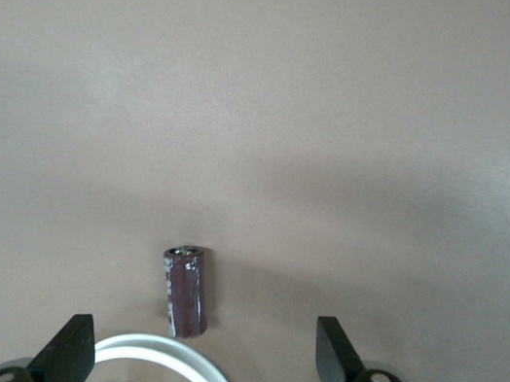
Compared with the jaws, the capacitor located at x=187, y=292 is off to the left.
